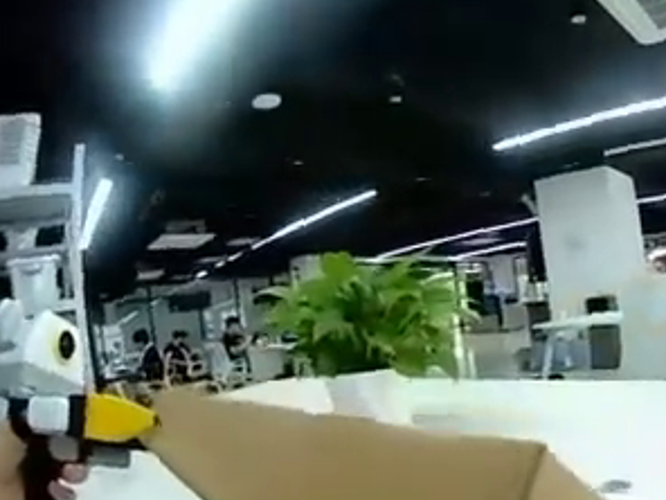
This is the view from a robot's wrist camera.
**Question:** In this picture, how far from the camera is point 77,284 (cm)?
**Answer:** 202.4 cm.

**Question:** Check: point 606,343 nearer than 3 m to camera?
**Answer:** No.

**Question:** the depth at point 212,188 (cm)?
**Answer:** 494.2 cm.

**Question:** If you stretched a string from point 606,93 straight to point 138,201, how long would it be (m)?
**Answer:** 4.580 m.

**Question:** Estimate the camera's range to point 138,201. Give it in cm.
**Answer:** 487.8 cm.

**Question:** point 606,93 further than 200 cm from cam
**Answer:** Yes.

